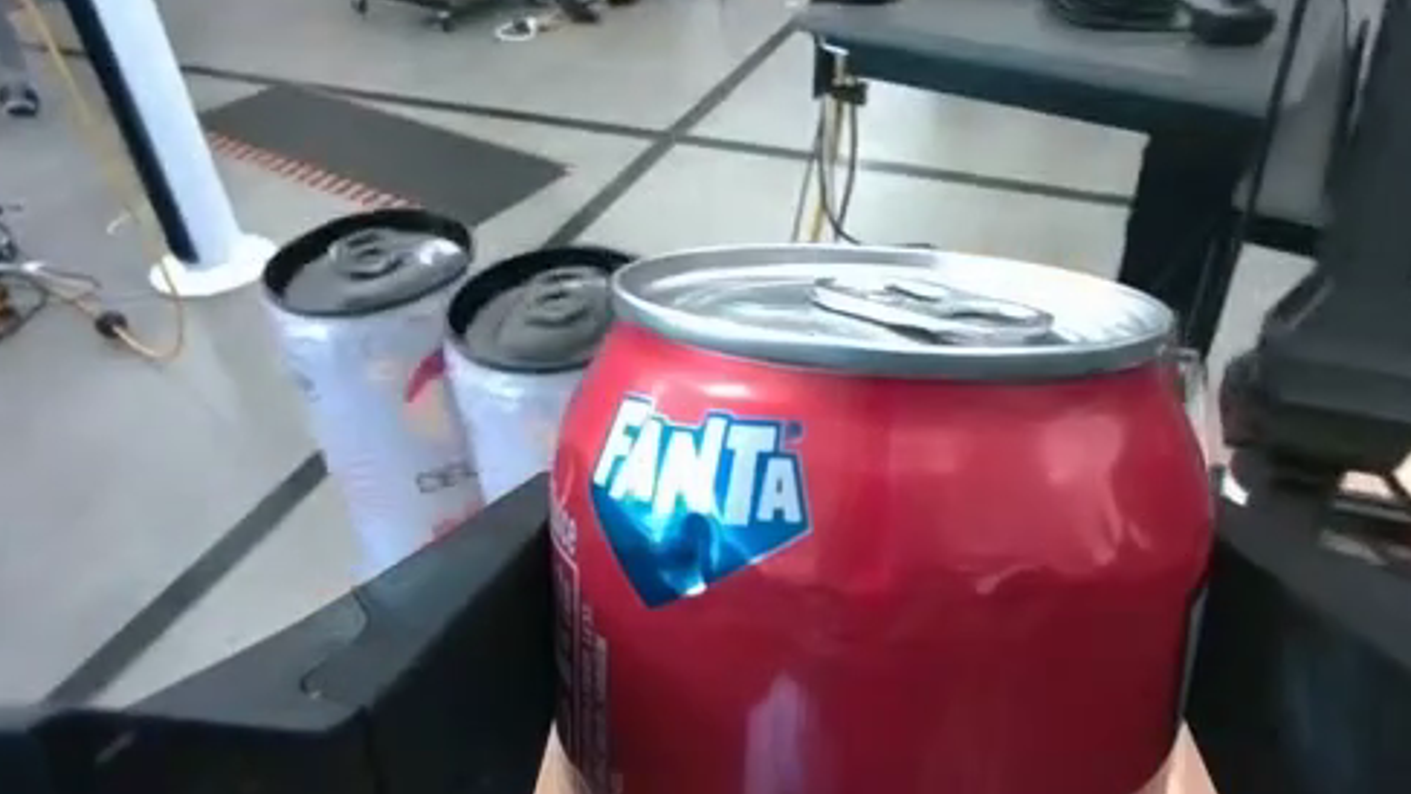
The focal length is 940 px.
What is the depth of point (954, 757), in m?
0.070
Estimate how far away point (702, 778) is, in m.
0.074
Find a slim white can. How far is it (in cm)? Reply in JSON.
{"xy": [366, 276], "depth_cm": 23.9}
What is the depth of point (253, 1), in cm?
421.3
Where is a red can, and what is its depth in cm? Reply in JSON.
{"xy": [879, 523], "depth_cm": 6.8}
